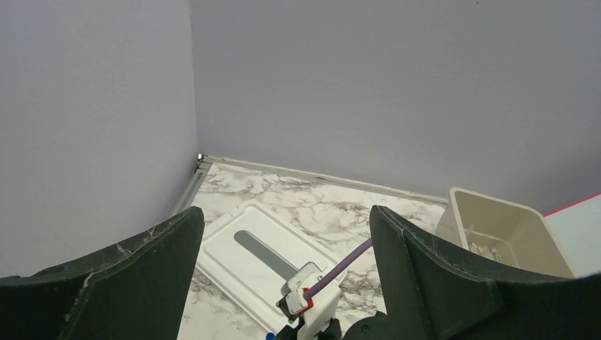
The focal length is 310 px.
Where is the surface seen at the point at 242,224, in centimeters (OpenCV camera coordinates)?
(-13.4, 11.3, 67.7)

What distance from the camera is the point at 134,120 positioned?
506 millimetres

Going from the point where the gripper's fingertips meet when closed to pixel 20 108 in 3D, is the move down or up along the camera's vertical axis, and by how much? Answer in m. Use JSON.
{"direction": "up", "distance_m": 0.083}

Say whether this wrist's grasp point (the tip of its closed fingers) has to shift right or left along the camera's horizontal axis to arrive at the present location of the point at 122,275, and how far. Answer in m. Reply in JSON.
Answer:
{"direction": "left", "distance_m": 0.040}

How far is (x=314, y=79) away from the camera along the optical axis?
72.1cm

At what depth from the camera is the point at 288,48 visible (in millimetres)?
681

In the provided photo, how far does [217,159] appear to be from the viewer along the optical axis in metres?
0.866

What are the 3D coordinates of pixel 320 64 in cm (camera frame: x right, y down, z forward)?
(4.0, -24.9, 69.7)

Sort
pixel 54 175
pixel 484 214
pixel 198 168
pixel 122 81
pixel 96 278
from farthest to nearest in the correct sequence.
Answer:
pixel 198 168
pixel 484 214
pixel 122 81
pixel 54 175
pixel 96 278

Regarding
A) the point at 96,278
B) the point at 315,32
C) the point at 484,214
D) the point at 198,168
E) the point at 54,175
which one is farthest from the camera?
the point at 198,168

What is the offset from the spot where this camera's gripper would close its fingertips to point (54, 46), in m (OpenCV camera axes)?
(-0.259, -0.155, 0.176)

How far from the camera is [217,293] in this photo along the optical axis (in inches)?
21.99

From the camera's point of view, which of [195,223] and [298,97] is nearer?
[195,223]

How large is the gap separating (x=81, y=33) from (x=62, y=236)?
25.1 cm

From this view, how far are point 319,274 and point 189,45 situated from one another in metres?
0.599

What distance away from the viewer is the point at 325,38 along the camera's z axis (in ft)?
2.171

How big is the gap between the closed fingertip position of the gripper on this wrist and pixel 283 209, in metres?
0.609

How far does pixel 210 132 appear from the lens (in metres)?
0.834

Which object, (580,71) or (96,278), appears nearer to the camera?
(96,278)

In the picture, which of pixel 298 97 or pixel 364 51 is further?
pixel 298 97

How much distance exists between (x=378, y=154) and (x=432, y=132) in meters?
0.147

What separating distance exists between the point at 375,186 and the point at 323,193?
0.544 feet

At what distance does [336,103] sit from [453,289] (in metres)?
0.712

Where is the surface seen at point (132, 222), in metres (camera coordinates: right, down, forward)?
(-0.313, 0.089, 0.560)

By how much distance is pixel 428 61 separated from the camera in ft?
2.207

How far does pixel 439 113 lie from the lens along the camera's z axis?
2.452 feet

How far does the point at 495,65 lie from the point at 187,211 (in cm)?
75.8
